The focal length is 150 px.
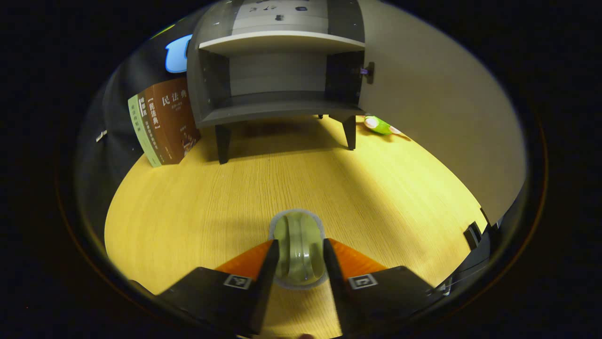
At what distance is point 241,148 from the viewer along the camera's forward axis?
376 millimetres

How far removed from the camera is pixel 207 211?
21.9 centimetres

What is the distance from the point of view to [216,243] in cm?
17.6

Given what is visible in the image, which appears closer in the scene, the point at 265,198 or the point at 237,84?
the point at 265,198

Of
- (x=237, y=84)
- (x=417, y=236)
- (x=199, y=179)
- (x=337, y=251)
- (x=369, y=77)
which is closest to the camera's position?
(x=337, y=251)

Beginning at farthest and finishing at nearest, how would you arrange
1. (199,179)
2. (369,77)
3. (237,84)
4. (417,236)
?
(237,84) > (199,179) > (369,77) > (417,236)

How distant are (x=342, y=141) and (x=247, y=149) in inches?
10.22

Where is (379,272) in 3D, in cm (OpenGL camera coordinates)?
(5.1, -7.3, -6.5)

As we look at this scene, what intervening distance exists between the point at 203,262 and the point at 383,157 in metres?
0.456

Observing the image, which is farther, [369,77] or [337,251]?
[369,77]

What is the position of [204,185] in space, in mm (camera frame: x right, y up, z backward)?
(-200, -31, -269)

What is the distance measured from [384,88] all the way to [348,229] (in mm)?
281

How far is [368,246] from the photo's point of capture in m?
0.177

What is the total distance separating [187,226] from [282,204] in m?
0.179

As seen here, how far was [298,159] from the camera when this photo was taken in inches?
13.28

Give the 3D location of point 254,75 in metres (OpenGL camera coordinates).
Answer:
(-0.156, 0.373, -0.392)

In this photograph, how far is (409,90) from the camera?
149mm

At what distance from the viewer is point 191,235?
17.8 cm

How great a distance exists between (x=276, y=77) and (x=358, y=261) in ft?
1.859

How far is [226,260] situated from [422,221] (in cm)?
33.7

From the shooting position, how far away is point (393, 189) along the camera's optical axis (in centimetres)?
26.4

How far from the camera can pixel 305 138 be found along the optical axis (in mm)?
412
